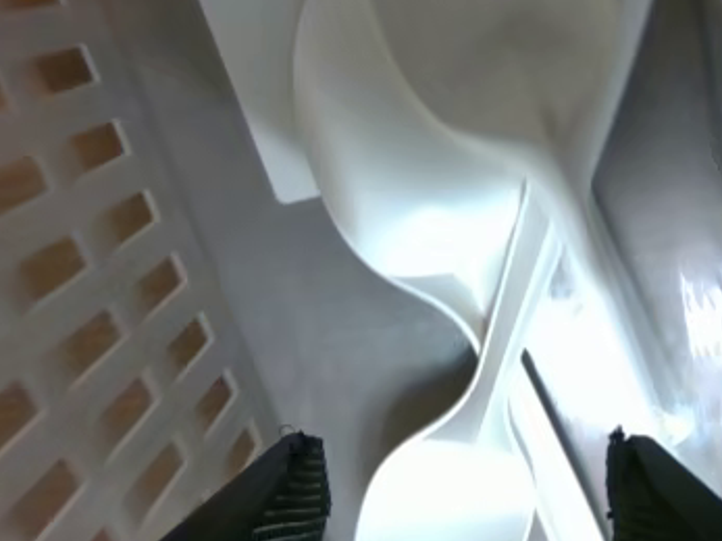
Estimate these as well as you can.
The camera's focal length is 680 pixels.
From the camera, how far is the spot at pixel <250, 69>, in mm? 127 mm from the camera.
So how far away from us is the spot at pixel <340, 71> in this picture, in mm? It's roughly 119 mm from the lens.
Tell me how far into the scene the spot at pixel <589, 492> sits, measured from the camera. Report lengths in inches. 5.9 in or so.
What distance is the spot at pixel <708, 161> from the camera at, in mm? It's about 113 mm away.
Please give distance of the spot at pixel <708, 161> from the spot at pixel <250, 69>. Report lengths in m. roughly 0.085 m
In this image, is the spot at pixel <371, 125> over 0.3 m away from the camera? no
